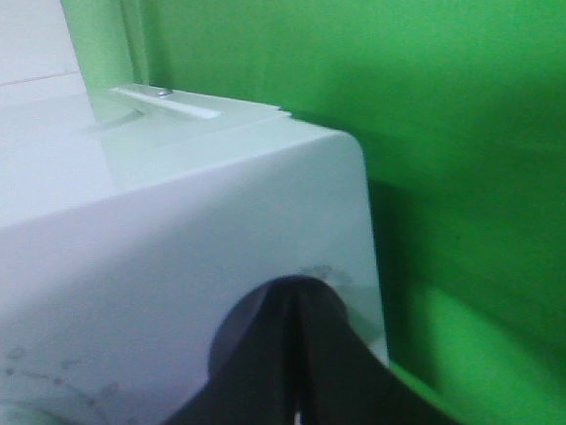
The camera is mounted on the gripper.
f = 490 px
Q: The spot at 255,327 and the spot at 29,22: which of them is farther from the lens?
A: The spot at 29,22.
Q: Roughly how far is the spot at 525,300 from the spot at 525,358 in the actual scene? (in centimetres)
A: 1.3 cm.
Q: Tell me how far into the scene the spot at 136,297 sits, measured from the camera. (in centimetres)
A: 9.3 cm.
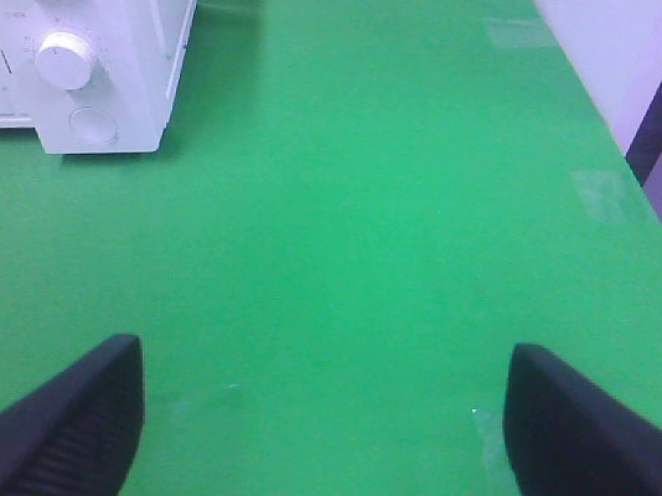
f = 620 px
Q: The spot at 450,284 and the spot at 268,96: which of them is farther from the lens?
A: The spot at 268,96.
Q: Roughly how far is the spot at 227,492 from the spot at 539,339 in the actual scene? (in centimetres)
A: 21.9 cm.
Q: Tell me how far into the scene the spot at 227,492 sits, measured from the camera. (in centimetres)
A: 35.1 cm.
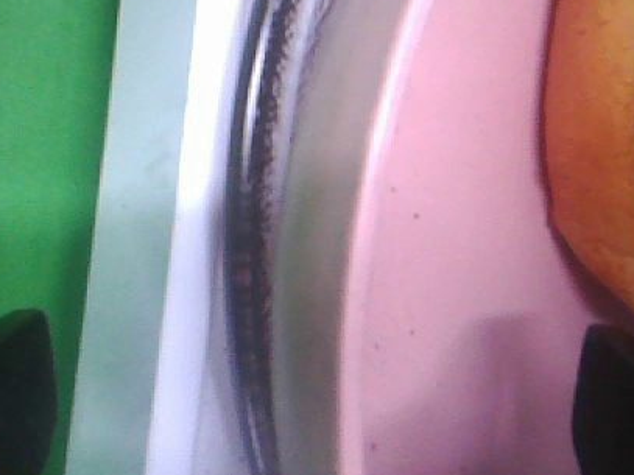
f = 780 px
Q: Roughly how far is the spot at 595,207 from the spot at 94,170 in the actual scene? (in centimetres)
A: 9.8 cm.
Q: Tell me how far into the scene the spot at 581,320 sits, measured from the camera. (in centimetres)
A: 17.4 cm.
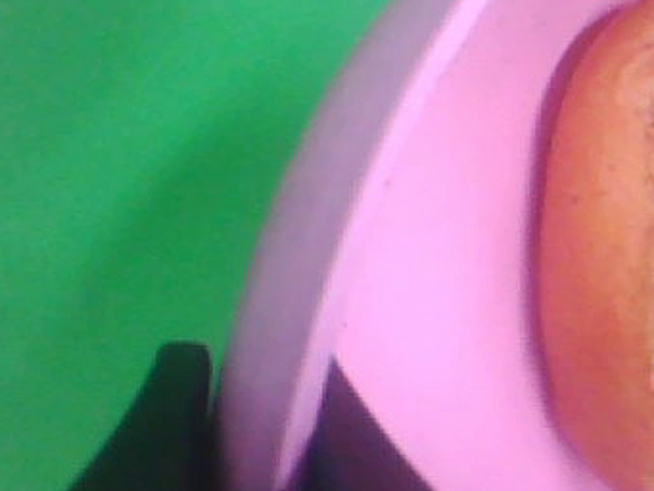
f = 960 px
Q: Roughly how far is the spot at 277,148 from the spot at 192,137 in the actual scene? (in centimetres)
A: 3.3 cm.
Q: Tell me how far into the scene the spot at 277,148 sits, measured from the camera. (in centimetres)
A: 31.7 cm.
